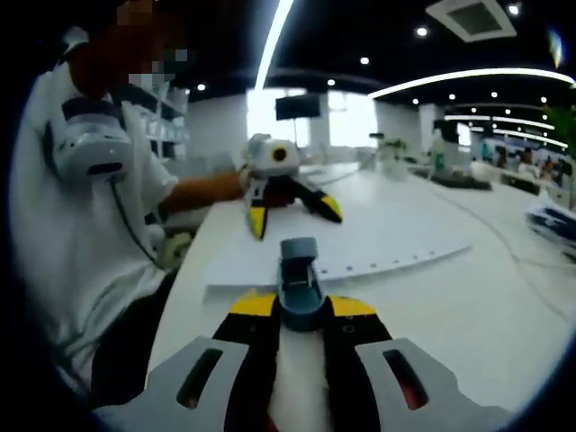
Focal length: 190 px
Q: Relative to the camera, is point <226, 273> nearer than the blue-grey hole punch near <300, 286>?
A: nope
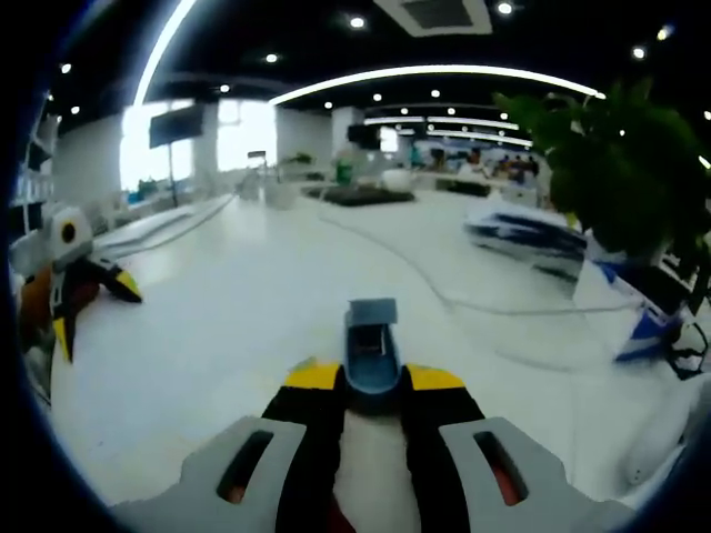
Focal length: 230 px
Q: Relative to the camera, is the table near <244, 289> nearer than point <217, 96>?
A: yep
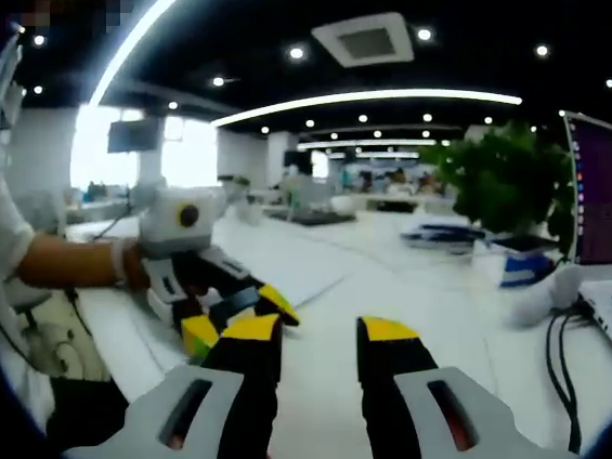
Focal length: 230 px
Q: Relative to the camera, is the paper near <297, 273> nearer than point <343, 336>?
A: nope
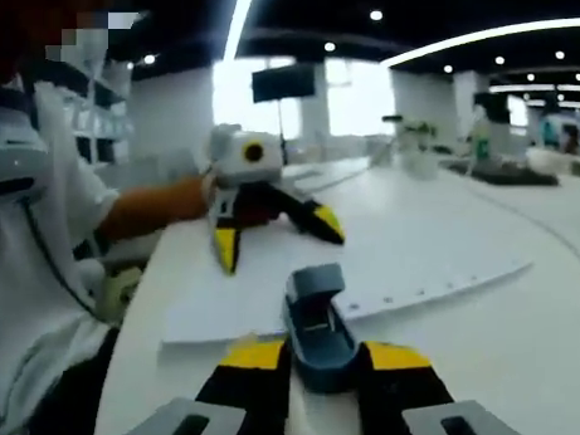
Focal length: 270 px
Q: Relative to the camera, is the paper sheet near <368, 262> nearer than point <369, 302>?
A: nope
